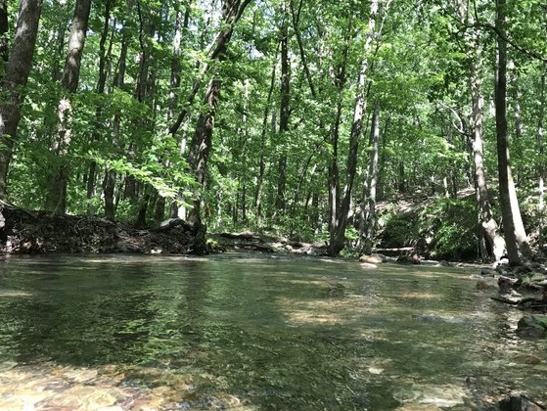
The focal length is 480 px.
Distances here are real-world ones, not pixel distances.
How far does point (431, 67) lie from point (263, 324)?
2511 cm

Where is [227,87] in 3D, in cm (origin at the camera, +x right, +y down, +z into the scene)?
(-178, -463, 1870)

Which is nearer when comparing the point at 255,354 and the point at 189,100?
the point at 255,354

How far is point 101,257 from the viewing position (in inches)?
422

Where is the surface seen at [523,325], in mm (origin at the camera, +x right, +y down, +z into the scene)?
(2403, 1154, 4465)

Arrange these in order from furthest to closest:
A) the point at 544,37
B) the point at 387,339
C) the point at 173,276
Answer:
1. the point at 544,37
2. the point at 173,276
3. the point at 387,339

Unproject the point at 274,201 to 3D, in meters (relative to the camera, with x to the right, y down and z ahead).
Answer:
(0.11, -0.31, 31.44)

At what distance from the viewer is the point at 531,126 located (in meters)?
34.2

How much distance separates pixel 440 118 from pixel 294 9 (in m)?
15.1

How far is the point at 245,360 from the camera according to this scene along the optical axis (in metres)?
3.20

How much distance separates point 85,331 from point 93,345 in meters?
0.43

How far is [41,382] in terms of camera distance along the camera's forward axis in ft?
8.73

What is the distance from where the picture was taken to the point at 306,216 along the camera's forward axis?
2838 centimetres

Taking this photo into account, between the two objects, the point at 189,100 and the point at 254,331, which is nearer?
the point at 254,331

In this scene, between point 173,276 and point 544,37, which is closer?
point 173,276

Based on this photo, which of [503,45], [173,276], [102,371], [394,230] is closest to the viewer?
[102,371]

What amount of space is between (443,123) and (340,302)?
110ft

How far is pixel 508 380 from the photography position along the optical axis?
2923 mm

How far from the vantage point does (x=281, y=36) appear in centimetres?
2526

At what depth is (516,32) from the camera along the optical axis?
9.69 metres

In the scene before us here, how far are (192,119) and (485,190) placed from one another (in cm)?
1277

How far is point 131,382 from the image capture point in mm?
2719

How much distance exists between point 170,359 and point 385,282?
6.32m
